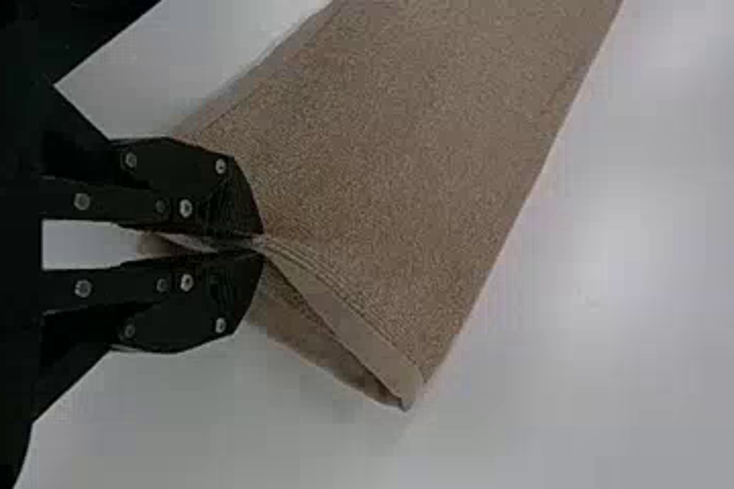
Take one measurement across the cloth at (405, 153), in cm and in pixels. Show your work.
Actual size ≈ 16.8 cm
Endpoints: (248, 75), (516, 209)
Size in the image = √((516 - 248)² + (209 - 75)²) = 300 px
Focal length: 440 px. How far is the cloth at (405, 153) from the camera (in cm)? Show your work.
Distance = focal length · actual size / size in the image = 440 · 16.8 / 300 = 24.6 cm
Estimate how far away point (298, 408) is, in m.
0.206
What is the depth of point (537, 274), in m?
0.282
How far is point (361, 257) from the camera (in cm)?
22.0
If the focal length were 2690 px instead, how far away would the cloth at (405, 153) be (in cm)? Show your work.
Distance = focal length · actual size / size in the image = 2690 · 16.8 / 300 = 150.6 cm
